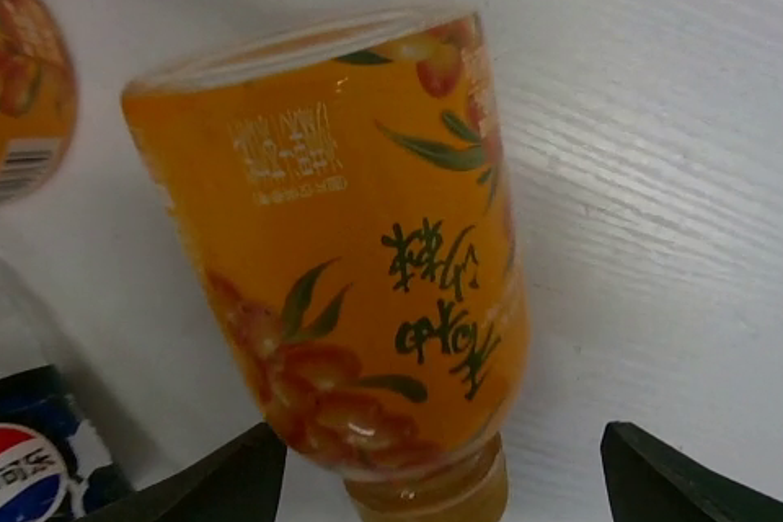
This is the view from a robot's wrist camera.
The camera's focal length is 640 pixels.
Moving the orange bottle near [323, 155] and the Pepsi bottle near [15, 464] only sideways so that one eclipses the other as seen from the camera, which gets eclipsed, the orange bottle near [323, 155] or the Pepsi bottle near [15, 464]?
the Pepsi bottle
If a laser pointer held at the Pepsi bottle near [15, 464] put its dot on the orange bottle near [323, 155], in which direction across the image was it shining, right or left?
right
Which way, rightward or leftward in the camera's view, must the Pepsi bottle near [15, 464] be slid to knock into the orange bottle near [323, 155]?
rightward
